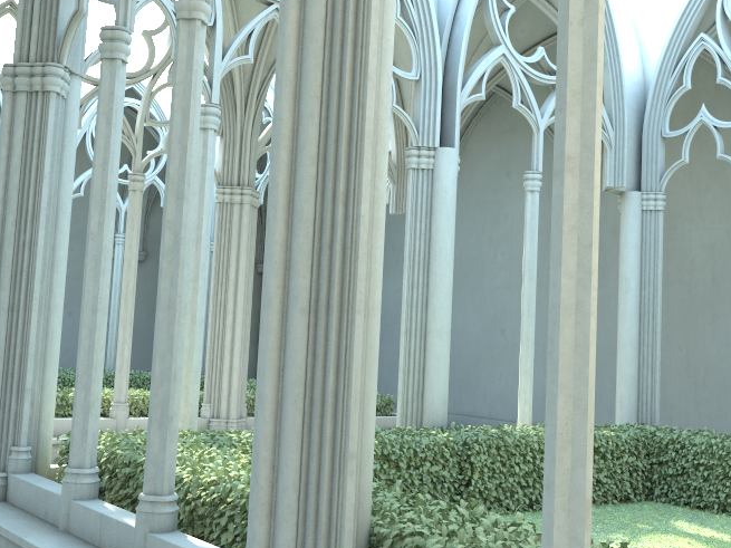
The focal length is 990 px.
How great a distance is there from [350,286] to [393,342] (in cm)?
2010

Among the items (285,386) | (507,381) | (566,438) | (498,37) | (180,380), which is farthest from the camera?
(507,381)

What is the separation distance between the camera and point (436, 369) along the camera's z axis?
11.1 metres

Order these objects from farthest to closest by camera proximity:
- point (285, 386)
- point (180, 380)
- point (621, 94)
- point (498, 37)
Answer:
point (621, 94), point (498, 37), point (180, 380), point (285, 386)

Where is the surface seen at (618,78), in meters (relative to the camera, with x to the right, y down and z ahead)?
(3.44, -2.65, 13.32)

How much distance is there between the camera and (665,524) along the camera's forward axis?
1041 cm

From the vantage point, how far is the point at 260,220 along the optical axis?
3001 cm

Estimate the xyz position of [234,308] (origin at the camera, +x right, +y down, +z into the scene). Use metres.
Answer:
(-1.96, 0.52, 14.89)

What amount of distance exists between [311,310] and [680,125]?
1522cm

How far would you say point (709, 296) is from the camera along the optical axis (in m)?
17.6

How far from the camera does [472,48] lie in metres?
16.7

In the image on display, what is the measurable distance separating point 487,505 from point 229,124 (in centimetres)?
747

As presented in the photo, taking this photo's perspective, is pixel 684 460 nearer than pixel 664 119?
Yes

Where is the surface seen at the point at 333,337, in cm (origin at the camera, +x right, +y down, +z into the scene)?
(-15, 30, 469)

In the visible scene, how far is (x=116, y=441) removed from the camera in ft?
26.2

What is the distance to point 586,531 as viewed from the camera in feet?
11.5

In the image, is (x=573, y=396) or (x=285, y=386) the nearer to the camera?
(x=573, y=396)

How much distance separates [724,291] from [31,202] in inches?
504

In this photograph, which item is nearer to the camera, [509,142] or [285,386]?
[285,386]

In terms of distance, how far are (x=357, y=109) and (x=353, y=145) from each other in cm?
18

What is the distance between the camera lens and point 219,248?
14966mm

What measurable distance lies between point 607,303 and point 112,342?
1111cm

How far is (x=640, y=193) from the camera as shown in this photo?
44.6 ft
